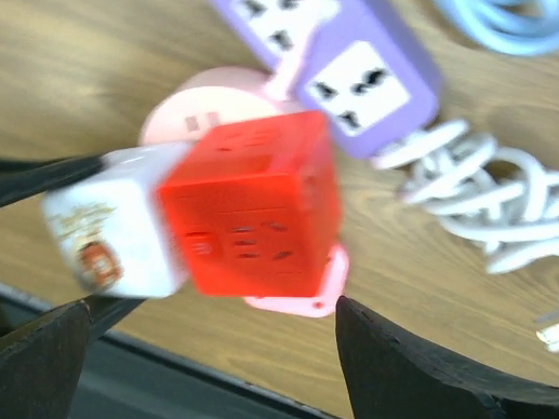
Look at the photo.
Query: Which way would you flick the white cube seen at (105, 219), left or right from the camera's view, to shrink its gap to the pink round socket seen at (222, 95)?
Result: right
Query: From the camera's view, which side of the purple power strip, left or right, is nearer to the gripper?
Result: left
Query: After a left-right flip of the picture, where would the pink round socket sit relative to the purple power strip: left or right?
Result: right
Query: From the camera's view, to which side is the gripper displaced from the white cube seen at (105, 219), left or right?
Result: right
